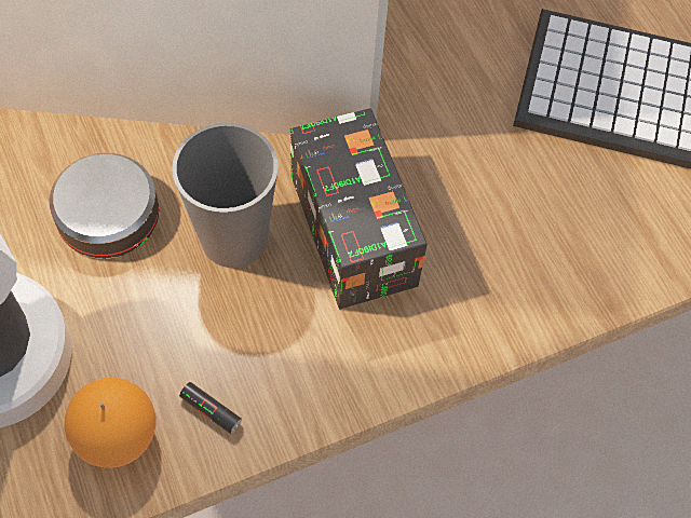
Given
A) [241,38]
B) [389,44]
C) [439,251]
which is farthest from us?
[389,44]

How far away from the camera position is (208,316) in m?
0.865

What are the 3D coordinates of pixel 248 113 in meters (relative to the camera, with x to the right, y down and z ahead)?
(-0.083, -0.124, 0.925)

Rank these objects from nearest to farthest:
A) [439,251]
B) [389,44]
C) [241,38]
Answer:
[241,38] < [439,251] < [389,44]

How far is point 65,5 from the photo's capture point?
82.0 centimetres

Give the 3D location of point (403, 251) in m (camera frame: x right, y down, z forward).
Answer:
(0.044, -0.005, 0.815)

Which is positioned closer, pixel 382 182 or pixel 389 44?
pixel 382 182

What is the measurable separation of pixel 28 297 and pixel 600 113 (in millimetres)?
506

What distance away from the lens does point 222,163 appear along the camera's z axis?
85.1 cm

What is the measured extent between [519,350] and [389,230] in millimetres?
147

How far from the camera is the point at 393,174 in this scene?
33.21 inches

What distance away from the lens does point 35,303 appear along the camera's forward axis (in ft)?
2.713

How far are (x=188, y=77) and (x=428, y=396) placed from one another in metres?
0.323

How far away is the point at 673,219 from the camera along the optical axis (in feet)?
3.019

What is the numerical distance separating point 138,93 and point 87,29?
0.275ft

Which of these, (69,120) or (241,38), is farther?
(69,120)

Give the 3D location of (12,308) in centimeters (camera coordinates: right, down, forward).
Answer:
(-23.6, 3.5, 76.6)

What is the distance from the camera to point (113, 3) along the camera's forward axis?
0.812 metres

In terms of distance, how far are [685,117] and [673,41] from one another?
8.6cm

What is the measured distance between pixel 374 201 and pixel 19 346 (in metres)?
0.285

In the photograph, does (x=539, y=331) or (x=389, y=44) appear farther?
(x=389, y=44)

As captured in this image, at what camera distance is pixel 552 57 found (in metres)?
0.974

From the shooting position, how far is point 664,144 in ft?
3.074
